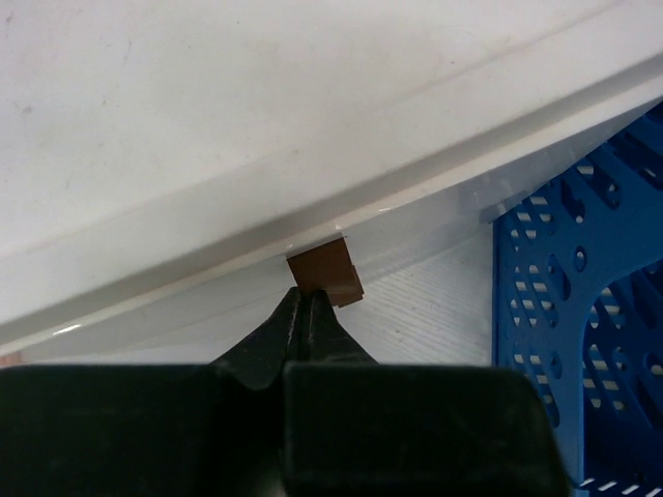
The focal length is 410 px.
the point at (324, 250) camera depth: 13.5 centimeters
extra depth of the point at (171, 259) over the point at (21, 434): 7.5 centimeters
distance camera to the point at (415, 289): 33.6 centimeters
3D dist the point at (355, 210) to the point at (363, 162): 1.8 centimeters
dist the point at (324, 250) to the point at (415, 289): 21.7 centimeters
